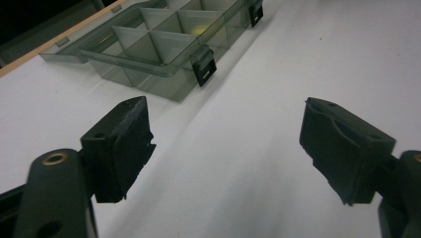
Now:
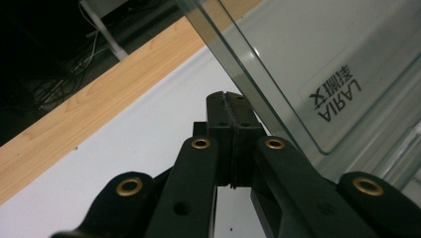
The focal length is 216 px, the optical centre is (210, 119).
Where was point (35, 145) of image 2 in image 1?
out of view
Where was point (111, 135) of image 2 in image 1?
out of view
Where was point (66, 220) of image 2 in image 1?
out of view
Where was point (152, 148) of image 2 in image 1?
[24, 82]
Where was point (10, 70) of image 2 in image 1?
out of view
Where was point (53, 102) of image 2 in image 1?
out of view
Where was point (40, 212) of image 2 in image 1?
out of view
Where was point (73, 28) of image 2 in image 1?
out of view
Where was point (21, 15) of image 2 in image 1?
out of view
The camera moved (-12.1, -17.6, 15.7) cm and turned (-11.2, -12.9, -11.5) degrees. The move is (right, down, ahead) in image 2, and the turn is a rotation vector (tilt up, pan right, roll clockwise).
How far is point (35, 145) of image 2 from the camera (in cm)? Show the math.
Same point in image 1: out of view, so can't triangulate
Depth by eye ≈ 22.3 cm
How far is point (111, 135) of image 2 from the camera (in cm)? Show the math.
Same point in image 1: out of view, so can't triangulate
Depth by eye ≈ 18.1 cm
